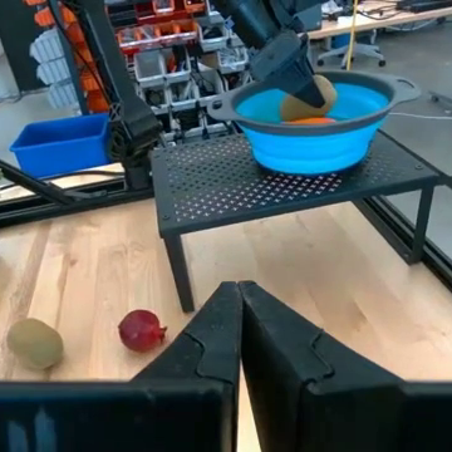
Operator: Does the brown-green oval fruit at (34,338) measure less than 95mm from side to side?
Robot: Yes
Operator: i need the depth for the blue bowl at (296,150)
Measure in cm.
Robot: 44.6cm
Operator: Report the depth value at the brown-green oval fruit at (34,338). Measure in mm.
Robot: 462mm
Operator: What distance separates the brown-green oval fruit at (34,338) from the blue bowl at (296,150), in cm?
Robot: 36.4cm
